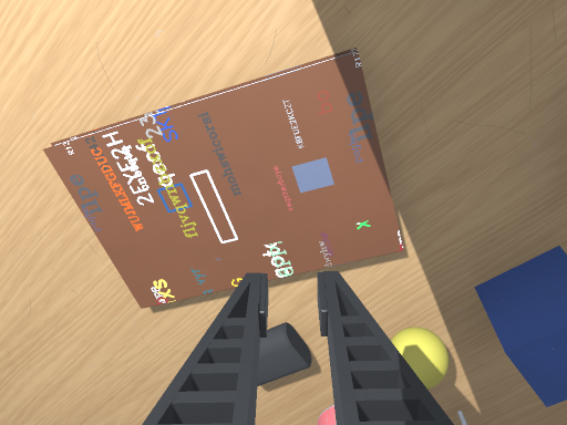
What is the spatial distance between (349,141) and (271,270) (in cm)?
9.6

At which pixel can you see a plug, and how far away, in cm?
(281, 353), 31.2 cm

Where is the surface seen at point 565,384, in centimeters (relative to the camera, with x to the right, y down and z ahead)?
(16.0, 9.8, 26.3)

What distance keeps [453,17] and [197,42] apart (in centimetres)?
12.4

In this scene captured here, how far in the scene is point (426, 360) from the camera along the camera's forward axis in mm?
288

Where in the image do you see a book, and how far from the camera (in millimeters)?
(237, 183), 259 millimeters

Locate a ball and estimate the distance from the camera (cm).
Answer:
[423, 353], 29.0 cm

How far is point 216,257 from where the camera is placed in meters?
0.286

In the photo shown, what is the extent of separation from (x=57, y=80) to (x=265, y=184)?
123mm

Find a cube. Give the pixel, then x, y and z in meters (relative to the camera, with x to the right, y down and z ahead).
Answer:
(533, 320), at (0.138, 0.060, 0.256)

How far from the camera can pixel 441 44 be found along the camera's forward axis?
226mm

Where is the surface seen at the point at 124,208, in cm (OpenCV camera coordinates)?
(-9.3, -0.2, 27.1)

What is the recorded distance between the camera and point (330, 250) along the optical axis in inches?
10.99

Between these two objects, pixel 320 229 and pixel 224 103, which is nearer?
pixel 224 103

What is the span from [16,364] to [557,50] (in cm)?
41.7

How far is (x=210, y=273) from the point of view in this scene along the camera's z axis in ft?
0.961

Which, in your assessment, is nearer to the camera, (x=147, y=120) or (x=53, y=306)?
(x=147, y=120)

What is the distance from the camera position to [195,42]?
23.1 cm

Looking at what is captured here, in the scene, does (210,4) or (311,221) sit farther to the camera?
(311,221)

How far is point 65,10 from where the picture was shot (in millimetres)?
226

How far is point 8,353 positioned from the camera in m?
0.355
